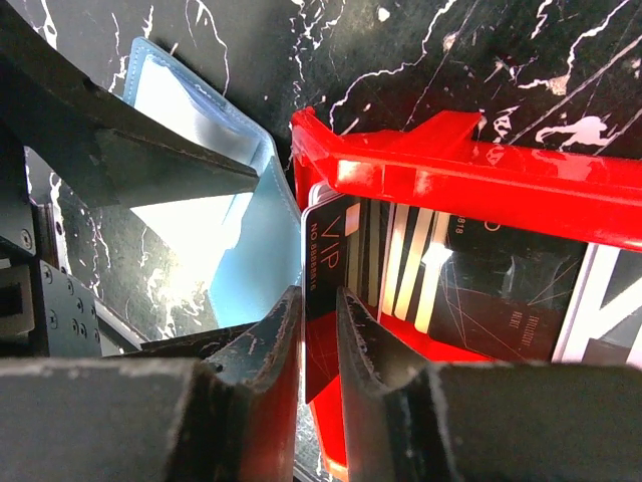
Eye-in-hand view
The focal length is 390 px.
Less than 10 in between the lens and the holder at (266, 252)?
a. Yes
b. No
a
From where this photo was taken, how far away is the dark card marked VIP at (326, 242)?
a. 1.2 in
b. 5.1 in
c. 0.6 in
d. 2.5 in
b
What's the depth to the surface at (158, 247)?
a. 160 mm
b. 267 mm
b
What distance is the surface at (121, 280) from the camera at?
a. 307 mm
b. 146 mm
a
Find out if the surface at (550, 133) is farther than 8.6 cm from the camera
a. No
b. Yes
b
